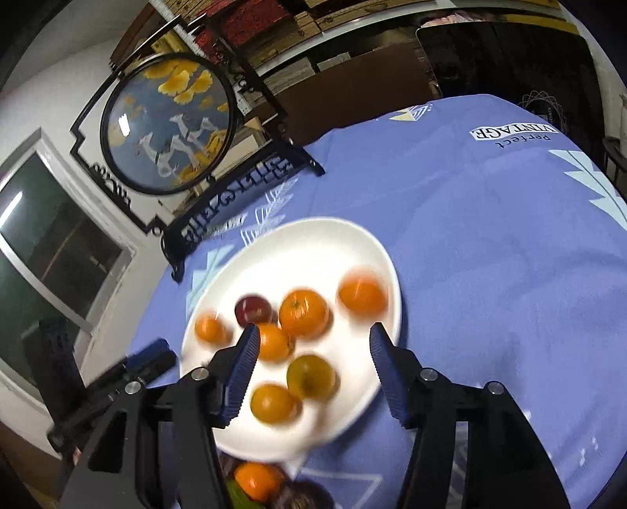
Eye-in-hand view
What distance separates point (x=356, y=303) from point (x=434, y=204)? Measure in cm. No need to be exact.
Approximately 16 cm
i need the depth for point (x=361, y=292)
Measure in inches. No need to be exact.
Approximately 7 in
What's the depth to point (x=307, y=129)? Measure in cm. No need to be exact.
Approximately 106 cm
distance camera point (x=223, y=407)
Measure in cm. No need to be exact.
Approximately 7 cm
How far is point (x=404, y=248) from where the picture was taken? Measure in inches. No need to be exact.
Approximately 9 in
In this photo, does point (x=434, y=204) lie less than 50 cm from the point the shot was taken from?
Yes
